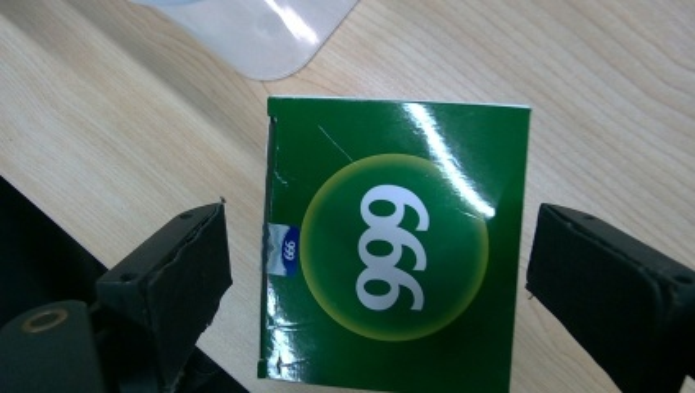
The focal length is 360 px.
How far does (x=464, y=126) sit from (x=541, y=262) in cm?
4.1

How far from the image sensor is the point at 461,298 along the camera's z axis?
100mm

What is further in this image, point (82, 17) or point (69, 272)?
point (69, 272)

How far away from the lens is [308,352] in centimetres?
10.3

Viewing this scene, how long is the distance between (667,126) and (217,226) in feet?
0.667

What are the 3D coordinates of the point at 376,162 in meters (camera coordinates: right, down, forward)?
(0.008, -0.009, 0.100)

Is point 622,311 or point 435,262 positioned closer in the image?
point 622,311

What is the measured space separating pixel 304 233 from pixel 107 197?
143 millimetres

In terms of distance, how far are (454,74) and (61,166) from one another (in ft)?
0.689

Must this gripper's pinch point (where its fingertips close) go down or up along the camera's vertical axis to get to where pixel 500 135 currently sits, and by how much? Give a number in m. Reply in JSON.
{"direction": "up", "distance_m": 0.024}

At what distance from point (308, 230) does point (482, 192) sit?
5.0 centimetres

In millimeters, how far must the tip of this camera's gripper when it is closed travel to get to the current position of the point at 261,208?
87

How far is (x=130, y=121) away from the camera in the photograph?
18.5 centimetres

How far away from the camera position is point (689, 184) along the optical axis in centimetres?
16.7

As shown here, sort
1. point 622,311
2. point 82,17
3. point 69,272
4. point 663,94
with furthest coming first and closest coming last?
point 69,272
point 82,17
point 663,94
point 622,311

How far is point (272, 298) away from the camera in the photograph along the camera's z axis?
0.104 metres

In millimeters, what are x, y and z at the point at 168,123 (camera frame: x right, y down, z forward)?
(-93, -38, 184)

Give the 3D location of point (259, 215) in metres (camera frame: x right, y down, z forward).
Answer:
(-0.044, 0.010, 0.182)

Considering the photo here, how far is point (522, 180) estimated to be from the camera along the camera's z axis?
9.9cm

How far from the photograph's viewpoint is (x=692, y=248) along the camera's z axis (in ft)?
0.551

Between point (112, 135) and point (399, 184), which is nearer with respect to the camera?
point (399, 184)

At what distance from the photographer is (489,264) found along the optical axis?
9.9 cm

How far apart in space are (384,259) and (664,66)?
0.172 m

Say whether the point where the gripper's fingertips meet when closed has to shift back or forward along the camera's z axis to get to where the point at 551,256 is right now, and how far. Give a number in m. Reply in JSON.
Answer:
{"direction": "back", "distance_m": 0.026}

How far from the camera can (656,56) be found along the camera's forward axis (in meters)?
0.166

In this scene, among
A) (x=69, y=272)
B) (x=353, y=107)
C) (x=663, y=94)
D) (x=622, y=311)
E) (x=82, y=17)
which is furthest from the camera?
(x=69, y=272)

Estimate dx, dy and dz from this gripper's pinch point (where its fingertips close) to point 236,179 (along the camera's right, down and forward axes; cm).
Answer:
(-6.5, -1.5, 7.0)
